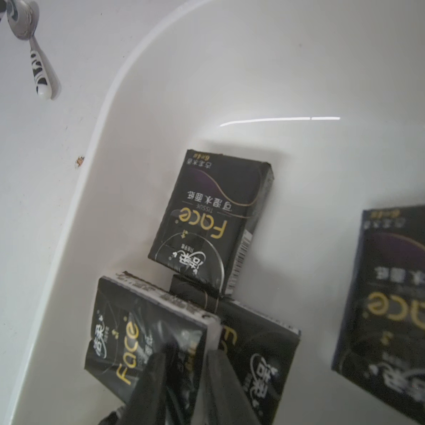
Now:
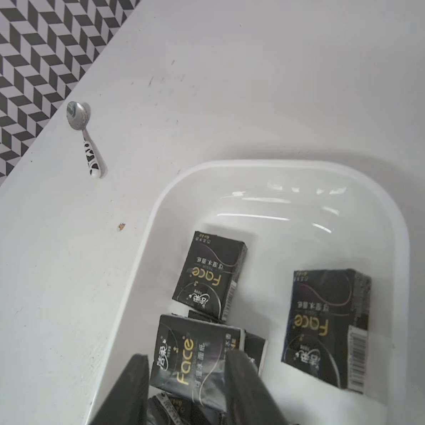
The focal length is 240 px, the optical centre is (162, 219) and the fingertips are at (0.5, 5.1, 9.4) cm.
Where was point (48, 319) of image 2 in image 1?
[1, 287]
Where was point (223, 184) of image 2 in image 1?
[227, 59]
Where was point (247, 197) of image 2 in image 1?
[276, 84]
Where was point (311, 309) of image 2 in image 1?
[416, 285]
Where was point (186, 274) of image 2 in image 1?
[170, 219]
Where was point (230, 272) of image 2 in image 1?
[243, 216]
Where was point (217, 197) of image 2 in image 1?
[224, 90]
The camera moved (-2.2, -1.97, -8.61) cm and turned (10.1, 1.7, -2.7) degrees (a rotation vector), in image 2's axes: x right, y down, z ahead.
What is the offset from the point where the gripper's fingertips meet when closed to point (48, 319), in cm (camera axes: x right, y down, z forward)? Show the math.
In image 1: (1, 287)
Lens distortion: small
With the camera's turn undone = (1, 287) rotated by (-10.1, -1.7, 2.7) degrees = (-25, 329)
Parallax in x = -25 - 48 = -73 px
Pixels from centre = -25 - 162 = -187 px
Depth = (focal length * move right - pixels from centre * move ahead) / parallax = (240 * (-2.2) - (-187) * (-8.61)) / (-73) = (-528 - 1610.07) / (-73) = -2138.07 / (-73) = 29.3 cm
Right of the camera ~ -14.0 cm
Down from the camera ~ 11.3 cm
From the fingertips = (right, down, depth) - fingertips = (-14.0, 11.3, 29.3) - (0.5, 5.1, 9.4) = (-14.5, 6.2, 19.9) cm
Would closing now pinch that exact spot? no
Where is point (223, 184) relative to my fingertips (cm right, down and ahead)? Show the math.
In image 1: (227, 59)
Lens distortion: small
With the camera's turn undone = (227, 59) rotated by (-10.1, -1.7, 2.7) degrees = (220, 118)
Parallax in y = 118 - 184 = -66 px
Pixels from centre = 118 - 219 = -101 px
Depth = (focal length * move down - pixels from centre * move ahead) / parallax = (240 * (-1.97) - (-101) * (-8.61)) / (-66) = (-472.8 - 869.61) / (-66) = -1342.41 / (-66) = 20.3 cm
Right of the camera ~ 5.2 cm
Down from the camera ~ -2.8 cm
From the fingertips = (right, down, depth) - fingertips = (5.2, -2.8, 20.3) - (0.5, 5.1, 9.4) = (4.7, -7.9, 10.9) cm
Would closing now pinch that exact spot? no
